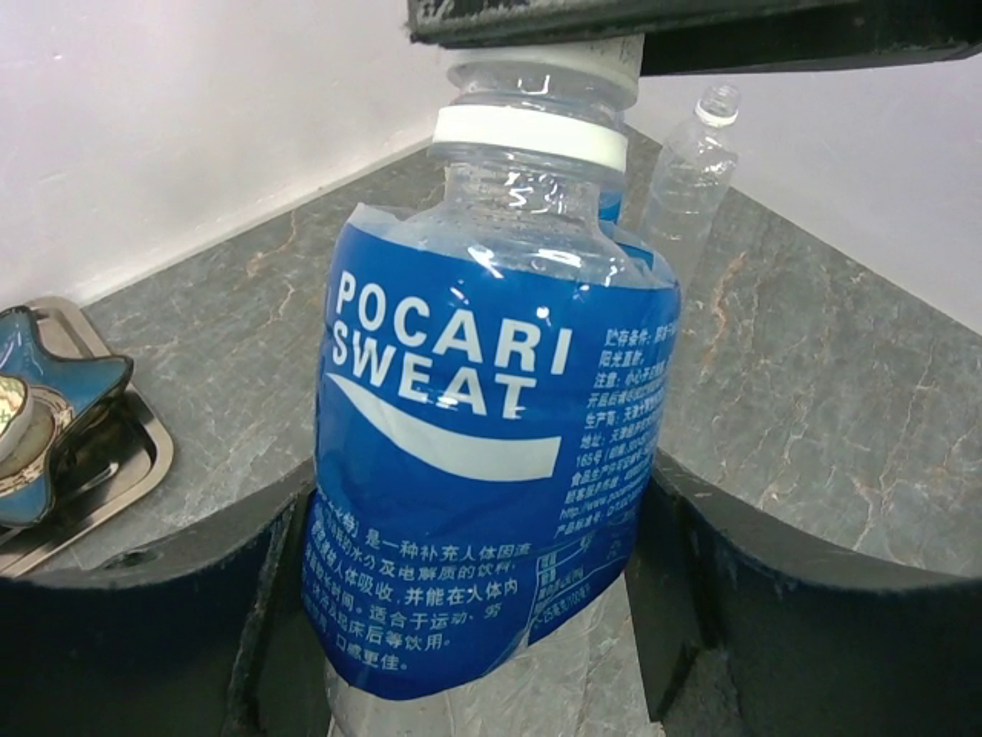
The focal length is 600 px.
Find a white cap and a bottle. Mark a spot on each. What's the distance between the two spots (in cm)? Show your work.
White cap: at (523, 129), depth ≈ 8.2 cm
Bottle: at (697, 161), depth ≈ 46.8 cm
Gap in the image plane ≈ 19.9 cm
Depth gap = 46.8 - 8.2 = 38.6 cm
Distance = √(gap in the image plane² + depth gap²) = √(19.9² + 38.6²) = 43.4 cm
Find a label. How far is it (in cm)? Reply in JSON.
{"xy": [493, 398], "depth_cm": 7.5}
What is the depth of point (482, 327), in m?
0.072
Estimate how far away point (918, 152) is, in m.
0.593
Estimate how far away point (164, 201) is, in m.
0.595
